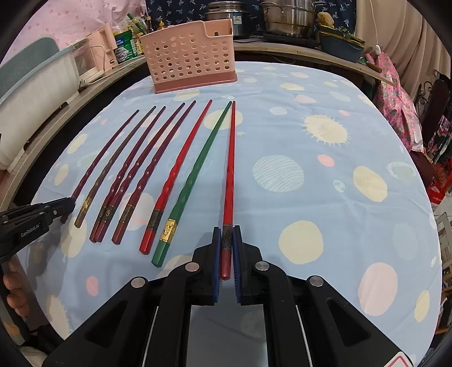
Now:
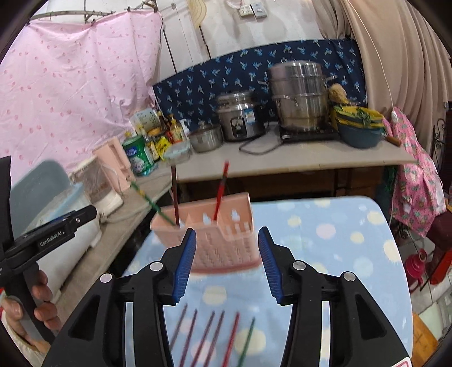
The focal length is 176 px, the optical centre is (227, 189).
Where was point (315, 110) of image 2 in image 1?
[300, 20]
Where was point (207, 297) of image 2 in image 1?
[178, 98]
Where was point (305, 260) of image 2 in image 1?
[280, 80]
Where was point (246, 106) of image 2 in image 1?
[235, 11]
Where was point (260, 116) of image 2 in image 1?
[247, 22]
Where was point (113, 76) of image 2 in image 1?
out of view
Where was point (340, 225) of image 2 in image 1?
[314, 76]
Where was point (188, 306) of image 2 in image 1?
[155, 107]
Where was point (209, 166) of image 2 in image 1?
hidden
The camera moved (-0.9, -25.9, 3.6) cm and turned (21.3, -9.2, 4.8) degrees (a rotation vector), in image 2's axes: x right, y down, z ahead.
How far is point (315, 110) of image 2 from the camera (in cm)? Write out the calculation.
Match in image 1: (300, 20)
Lens distortion: too large to triangulate
Estimated depth ≈ 62.6 cm
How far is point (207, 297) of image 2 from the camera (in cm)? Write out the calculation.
Match in image 1: (178, 98)
Lens distortion: too large to triangulate
Estimated depth ≈ 29.8 cm
